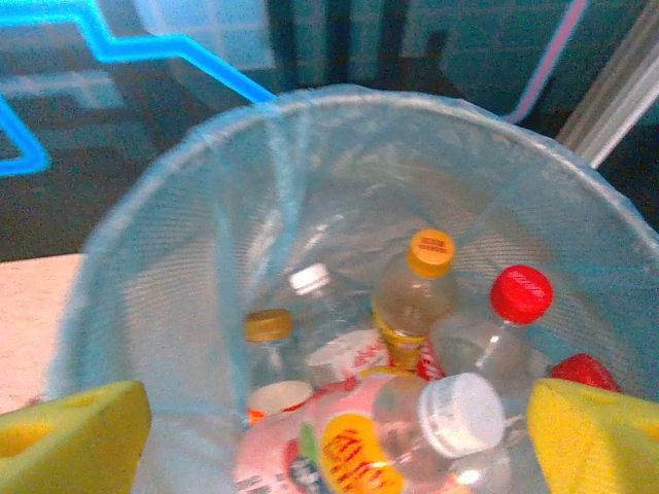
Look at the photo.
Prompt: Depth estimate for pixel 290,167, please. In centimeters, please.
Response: The depth is 24.0cm.

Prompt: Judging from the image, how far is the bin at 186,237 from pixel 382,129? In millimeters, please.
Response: Somewhere around 127mm.

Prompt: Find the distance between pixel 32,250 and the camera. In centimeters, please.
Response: About 48.0cm.

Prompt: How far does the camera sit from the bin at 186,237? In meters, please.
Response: Roughly 0.221m.

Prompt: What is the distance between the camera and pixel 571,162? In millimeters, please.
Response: It's about 201mm away.

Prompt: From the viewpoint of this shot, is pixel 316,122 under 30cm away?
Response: Yes.

